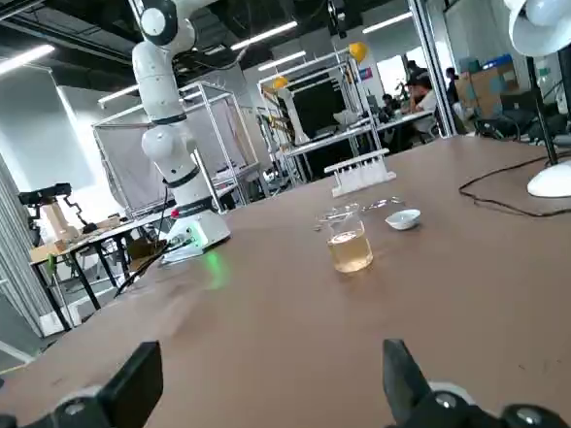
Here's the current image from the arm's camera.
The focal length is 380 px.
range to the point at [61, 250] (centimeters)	306.4
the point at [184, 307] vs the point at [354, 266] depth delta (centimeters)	12.8
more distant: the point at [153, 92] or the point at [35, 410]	point at [153, 92]
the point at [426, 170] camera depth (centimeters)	117.8
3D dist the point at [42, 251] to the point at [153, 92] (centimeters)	256.5
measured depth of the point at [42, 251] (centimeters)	302.9
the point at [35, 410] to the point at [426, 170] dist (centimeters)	110.5
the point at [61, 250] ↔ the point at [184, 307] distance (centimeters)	281.2
